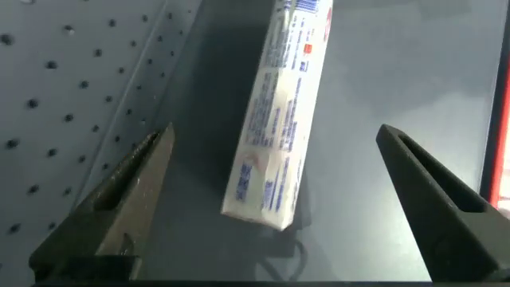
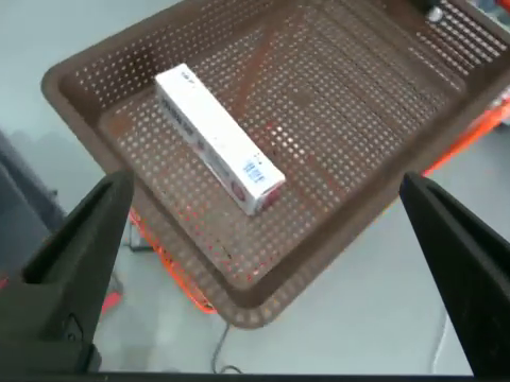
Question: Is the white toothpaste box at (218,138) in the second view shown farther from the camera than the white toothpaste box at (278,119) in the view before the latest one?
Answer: yes

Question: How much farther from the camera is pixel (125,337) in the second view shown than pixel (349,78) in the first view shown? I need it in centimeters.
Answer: 83.7

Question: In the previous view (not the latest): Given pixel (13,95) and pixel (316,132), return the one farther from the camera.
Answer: pixel (316,132)

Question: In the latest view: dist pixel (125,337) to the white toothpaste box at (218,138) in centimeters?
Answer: 90.4

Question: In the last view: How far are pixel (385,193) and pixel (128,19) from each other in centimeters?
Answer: 164.5

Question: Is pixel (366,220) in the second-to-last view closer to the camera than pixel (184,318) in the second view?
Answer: yes

